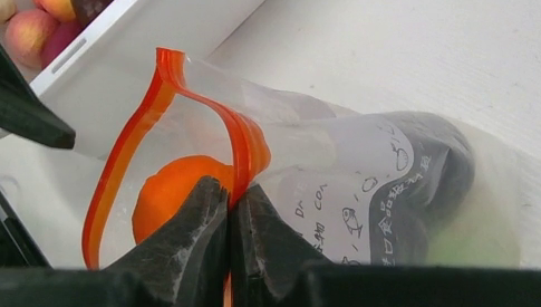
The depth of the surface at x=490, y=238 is 35 centimetres.
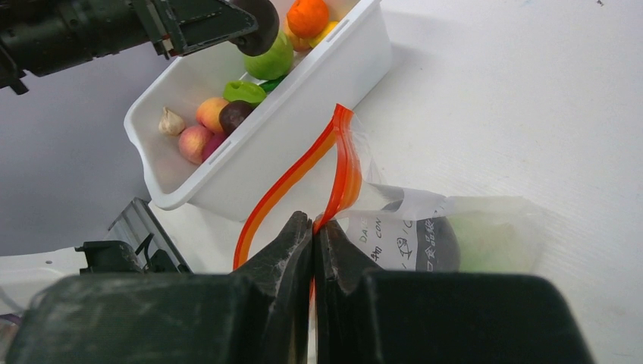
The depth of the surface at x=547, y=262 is 32 centimetres.
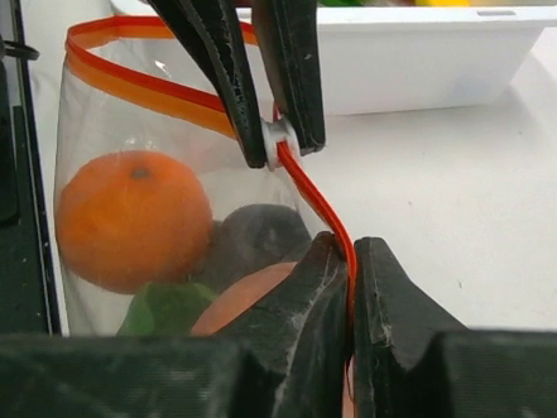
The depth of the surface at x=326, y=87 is 50 centimetres.
